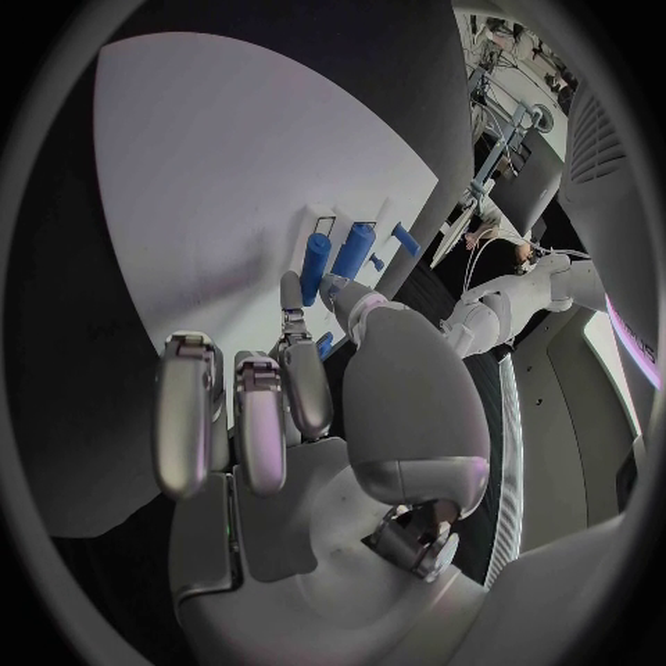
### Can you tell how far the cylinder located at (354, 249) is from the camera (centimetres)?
around 15.1 cm

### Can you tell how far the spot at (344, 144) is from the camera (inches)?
around 4.0 in

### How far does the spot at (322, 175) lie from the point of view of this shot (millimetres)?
around 109 mm

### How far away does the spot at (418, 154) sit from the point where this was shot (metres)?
around 0.166 m

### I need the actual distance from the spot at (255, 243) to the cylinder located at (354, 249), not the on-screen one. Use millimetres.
around 81 mm

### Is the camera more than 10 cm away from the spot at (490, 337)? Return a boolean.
true

